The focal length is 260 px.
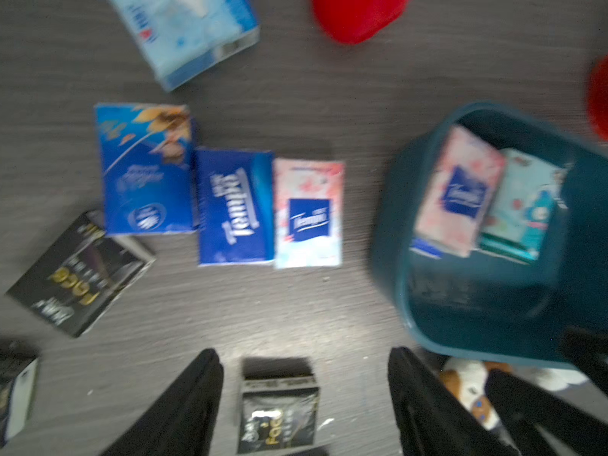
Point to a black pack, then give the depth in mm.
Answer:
(277, 407), 199 mm

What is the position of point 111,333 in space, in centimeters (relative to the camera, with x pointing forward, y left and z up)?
(18.5, 14.0, -7.2)

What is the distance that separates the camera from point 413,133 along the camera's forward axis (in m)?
0.232

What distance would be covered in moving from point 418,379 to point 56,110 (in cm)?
24.4

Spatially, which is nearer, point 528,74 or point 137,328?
point 137,328

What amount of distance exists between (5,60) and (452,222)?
12.09 inches

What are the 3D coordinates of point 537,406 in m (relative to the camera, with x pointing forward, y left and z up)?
(0.091, -0.080, -0.058)

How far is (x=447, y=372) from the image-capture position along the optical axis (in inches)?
9.23

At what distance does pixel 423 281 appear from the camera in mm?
246

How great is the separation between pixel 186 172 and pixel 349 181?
5.09 inches

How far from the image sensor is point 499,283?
26.7 centimetres

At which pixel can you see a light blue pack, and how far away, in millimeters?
[189, 35], 153 millimeters

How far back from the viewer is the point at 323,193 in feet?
0.608

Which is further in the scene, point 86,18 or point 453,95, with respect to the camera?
point 453,95

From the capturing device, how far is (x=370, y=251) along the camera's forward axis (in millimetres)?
231

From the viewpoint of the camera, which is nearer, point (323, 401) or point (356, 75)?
point (356, 75)

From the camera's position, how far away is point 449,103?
0.238 m

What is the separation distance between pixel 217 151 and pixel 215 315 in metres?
0.119

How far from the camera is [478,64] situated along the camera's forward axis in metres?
0.242
